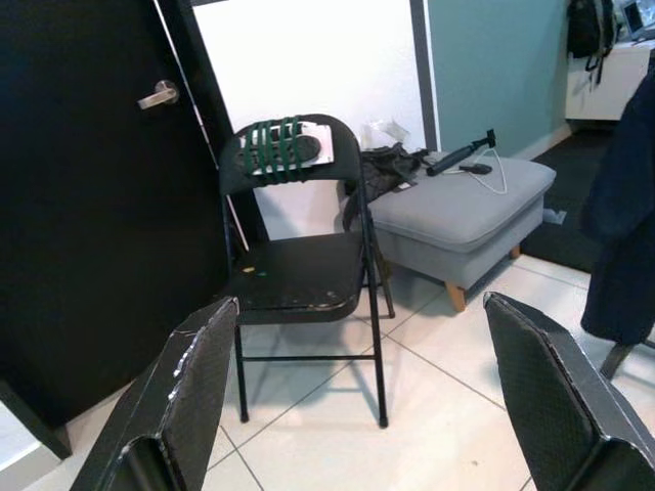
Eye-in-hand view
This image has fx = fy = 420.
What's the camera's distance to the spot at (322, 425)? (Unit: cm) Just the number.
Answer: 105.7
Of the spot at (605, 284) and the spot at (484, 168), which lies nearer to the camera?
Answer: spot at (605, 284)
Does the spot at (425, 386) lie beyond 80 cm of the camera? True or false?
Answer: True.
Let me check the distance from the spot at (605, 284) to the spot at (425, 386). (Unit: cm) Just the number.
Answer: 49.4
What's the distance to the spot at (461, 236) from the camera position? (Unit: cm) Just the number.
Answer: 109.0
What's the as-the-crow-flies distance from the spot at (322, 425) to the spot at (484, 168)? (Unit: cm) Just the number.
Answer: 91.0
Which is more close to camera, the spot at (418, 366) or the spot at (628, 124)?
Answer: spot at (628, 124)
